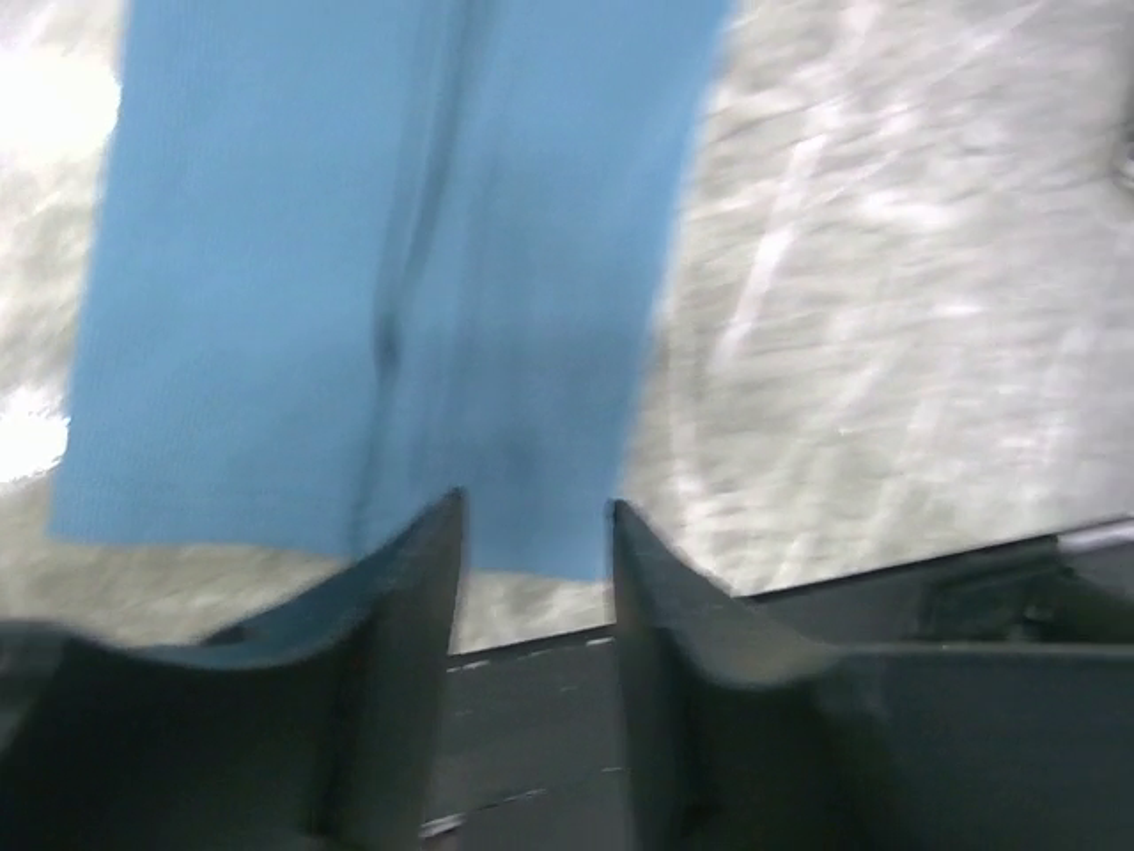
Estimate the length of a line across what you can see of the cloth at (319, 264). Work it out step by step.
Actual size: about 17.8 cm
Endpoints: (97, 248), (657, 290)
Size in pixels = sqrt((657 - 97)^2 + (290 - 248)^2) = 562 px
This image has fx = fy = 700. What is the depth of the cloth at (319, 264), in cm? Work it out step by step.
Distance = focal length * actual size / size in pixels = 700 * 17.8 / 562 = 22.2 cm
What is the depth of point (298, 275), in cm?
20.9
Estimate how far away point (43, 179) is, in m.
0.179
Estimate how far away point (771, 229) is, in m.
0.277
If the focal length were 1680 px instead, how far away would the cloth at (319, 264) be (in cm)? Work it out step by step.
Distance = focal length * actual size / size in pixels = 1680 * 17.8 / 562 = 53.2 cm
